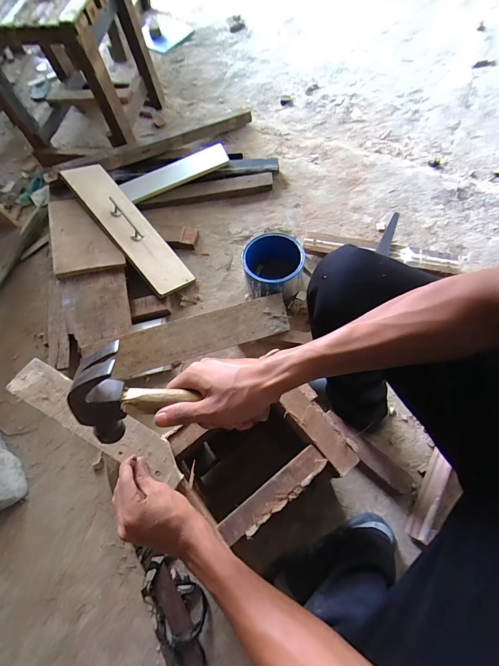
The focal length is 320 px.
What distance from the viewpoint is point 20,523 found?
71.3cm

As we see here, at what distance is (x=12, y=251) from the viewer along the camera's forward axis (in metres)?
0.98

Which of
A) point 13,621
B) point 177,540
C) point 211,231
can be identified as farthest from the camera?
point 211,231

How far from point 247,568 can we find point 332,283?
0.31 metres

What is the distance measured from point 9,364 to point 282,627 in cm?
92.0

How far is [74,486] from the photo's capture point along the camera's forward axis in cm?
74.1

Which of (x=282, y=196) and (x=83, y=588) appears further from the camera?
(x=282, y=196)

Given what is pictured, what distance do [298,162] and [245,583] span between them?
1.17 m

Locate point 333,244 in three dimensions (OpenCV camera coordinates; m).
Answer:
(0.237, -0.248, 0.908)

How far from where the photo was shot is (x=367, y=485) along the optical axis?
26.86 inches

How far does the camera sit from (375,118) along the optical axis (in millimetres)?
1212

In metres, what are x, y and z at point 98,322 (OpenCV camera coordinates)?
(-0.377, -0.027, 0.802)

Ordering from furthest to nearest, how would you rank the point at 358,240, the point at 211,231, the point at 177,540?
1. the point at 211,231
2. the point at 358,240
3. the point at 177,540

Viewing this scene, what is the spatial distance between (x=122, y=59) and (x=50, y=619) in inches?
77.99

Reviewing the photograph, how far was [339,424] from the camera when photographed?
69.5 cm

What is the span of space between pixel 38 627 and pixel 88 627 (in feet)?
0.32

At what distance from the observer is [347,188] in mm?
1042

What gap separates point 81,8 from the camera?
31.68 inches

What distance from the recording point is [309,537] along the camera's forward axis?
65.9cm

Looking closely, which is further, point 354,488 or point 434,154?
point 434,154

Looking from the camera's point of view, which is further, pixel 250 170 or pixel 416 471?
pixel 250 170

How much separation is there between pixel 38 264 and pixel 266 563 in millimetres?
1015

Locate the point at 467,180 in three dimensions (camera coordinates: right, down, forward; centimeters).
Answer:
(67.8, -47.4, 100.3)
